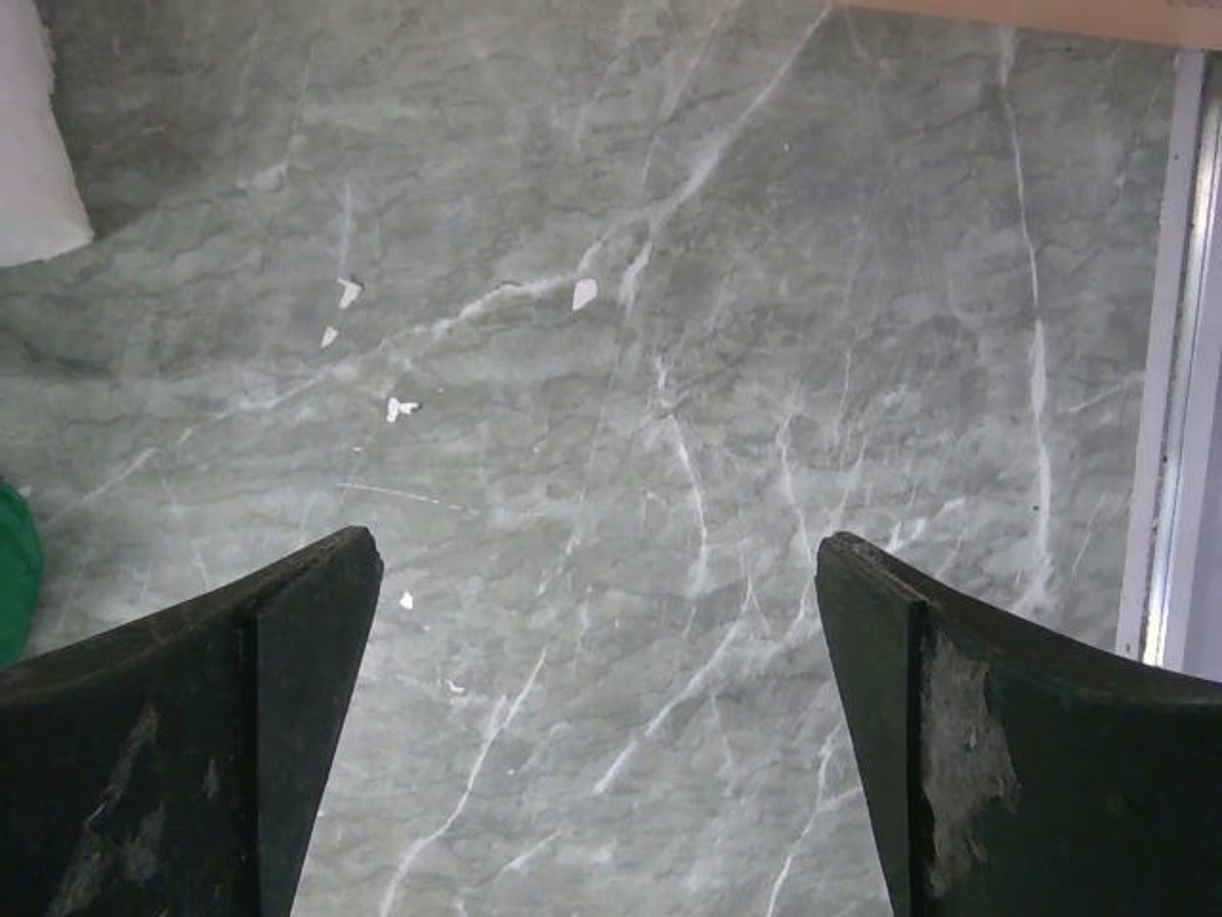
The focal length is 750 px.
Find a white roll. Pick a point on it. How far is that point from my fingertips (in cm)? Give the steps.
Where the fingertips would meet: pixel (609, 538), depth ≈ 14.9 cm
White roll: pixel (44, 220), depth ≈ 23.0 cm
Forward = object depth - fingertip depth = 23.0 - 14.9 = 8.1 cm
Right of the fingertips ≈ -17.7 cm
Down from the fingertips ≈ -8.9 cm
Straight-line distance = sqrt(forward^2 + right^2 + down^2) = sqrt(8.1^2 + (-17.7)^2 + (-8.9)^2) = 21.4 cm
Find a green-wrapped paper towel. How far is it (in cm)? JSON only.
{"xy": [20, 539], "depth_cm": 24.8}
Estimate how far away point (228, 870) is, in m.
0.091
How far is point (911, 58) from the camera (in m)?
0.241
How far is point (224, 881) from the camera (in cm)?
9.0
